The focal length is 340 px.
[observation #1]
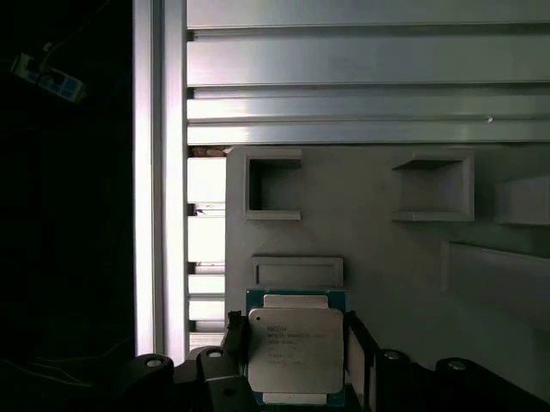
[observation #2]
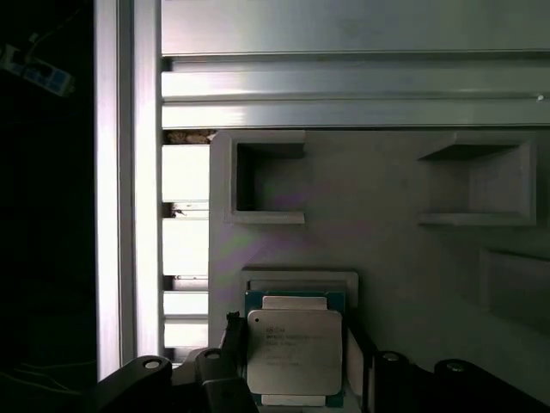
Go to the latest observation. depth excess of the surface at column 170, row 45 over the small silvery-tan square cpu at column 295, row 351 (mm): 35
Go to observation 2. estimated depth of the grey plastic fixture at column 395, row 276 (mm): 176
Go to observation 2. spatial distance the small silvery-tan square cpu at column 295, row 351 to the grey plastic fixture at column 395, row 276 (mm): 66
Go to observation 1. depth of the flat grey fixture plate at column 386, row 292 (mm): 221
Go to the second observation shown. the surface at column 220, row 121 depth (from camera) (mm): 185
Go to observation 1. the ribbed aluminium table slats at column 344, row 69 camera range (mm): 228
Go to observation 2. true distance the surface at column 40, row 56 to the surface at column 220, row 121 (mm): 1157
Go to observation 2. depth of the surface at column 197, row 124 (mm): 186
